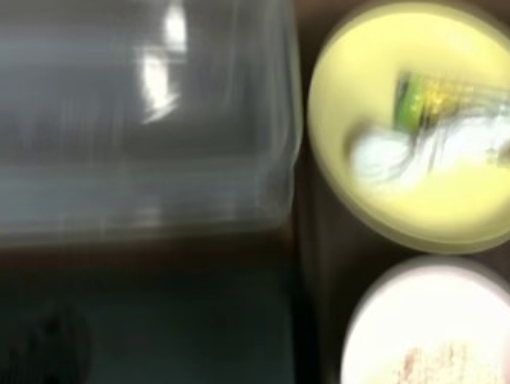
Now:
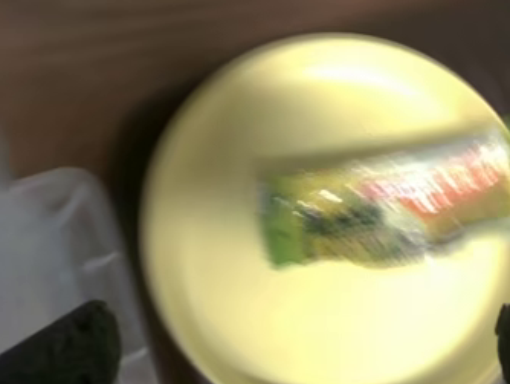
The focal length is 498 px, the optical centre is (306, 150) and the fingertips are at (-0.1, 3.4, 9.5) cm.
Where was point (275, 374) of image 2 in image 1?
[369, 195]
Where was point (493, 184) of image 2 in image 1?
out of view
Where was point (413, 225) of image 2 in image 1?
[491, 137]
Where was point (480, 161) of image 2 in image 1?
out of view
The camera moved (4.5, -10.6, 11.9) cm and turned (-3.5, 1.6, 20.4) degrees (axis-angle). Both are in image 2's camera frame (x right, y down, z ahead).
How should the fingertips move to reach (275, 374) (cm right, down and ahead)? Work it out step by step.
Same point in image 1: (369, 195)
Lens distortion: small
Corrected for the turn = (369, 195) rotated by (3.5, -1.6, -20.4) degrees = (361, 143)
Shift in y = 143 - 374 = -231 px
Pixels from centre = 143 - 150 = -7 px
Depth = (focal length · move down - pixels from centre · move ahead) / shift = (498 · (-10.6) - (-7) · 11.9) / (-231) = (-5278.8 - (-83.3)) / (-231) = -5195.5 / (-231) = 22.5 cm
Right of the camera = (x - centre x) · depth / focal length = (275 - 306) · 22.5 / 498 = -1.4 cm
Down from the camera = (y - centre y) · depth / focal length = (374 - 150) · 22.5 / 498 = 10.1 cm
From the fingertips = (right, down, depth) - fingertips = (-1.4, 10.1, 22.5) - (-0.1, 3.4, 9.5) = (-1.3, 6.7, 13.0) cm
Between the fingers? no
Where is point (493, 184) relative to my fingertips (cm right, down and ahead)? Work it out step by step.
Same point in image 1: out of view, so can't triangulate
Estimated depth ≈ 24.4 cm
Right of the camera = (x - centre x) · depth / focal length = (493 - 306) · 24.4 / 498 = 9.2 cm
Down from the camera = (y - centre y) · depth / focal length = (184 - 150) · 24.4 / 498 = 1.7 cm
From the fingertips = (right, down, depth) - fingertips = (9.2, 1.7, 24.4) - (-0.1, 3.4, 9.5) = (9.3, -1.7, 14.9) cm
Between the fingers? no
